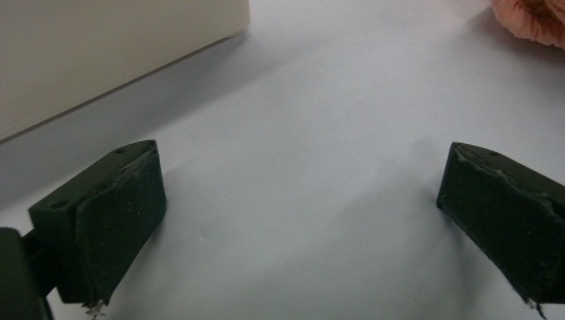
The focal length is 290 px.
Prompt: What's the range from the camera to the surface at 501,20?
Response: 13.1 cm

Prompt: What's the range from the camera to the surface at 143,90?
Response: 10.4 cm

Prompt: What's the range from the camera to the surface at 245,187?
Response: 9.8 cm

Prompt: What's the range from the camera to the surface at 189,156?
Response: 9.4 cm

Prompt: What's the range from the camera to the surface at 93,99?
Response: 10.1 cm

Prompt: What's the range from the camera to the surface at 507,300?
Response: 8.0 cm

